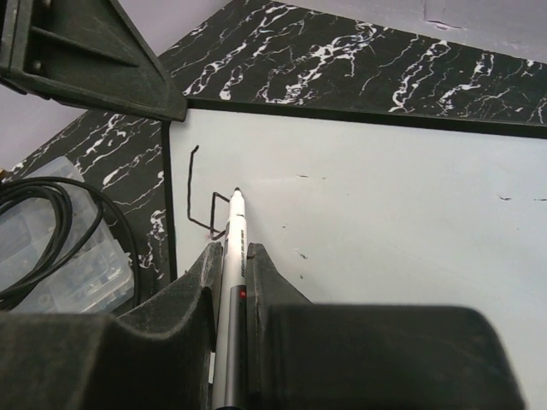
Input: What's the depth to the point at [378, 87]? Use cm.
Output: 47.4 centimeters
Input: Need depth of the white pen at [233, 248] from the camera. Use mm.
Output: 147 millimeters
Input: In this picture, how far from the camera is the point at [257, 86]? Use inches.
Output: 20.2 inches
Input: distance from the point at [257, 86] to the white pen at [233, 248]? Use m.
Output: 0.408 meters
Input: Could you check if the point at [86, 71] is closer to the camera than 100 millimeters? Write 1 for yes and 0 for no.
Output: 0
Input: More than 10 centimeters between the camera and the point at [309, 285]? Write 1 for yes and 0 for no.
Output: 1
